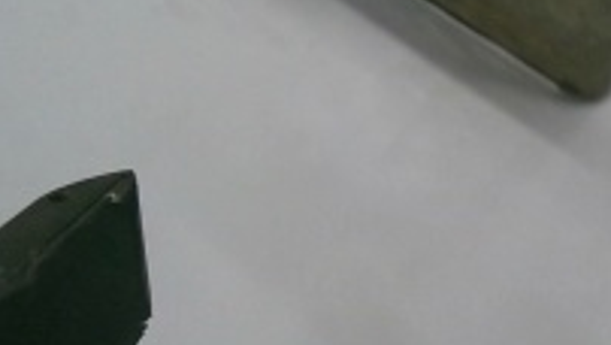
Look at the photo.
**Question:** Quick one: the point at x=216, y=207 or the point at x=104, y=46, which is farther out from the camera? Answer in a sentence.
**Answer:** Depth comparison of the point at x=104, y=46 and the point at x=216, y=207: the farther is the point at x=104, y=46.

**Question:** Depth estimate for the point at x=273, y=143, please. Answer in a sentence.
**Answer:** The depth of the point at x=273, y=143 is 8.5 inches.

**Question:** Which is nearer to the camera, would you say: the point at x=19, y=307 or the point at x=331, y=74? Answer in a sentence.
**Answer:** Comparing the point at x=19, y=307 with the point at x=331, y=74, the nearer to the camera is the point at x=19, y=307.

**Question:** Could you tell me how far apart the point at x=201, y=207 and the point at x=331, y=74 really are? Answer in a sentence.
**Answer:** In the real scene, the point at x=201, y=207 and the point at x=331, y=74 are separated by 2.5 inches, point to point.

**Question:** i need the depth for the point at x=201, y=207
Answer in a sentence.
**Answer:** The point at x=201, y=207 sits 8.1 inches from the camera.

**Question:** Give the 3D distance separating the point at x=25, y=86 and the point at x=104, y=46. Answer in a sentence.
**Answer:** The actual distance between the point at x=25, y=86 and the point at x=104, y=46 is close to 1.1 inches.

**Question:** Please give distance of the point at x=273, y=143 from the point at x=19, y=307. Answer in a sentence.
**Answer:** distance from the point at x=273, y=143 to the point at x=19, y=307 is roughly 5.9 inches

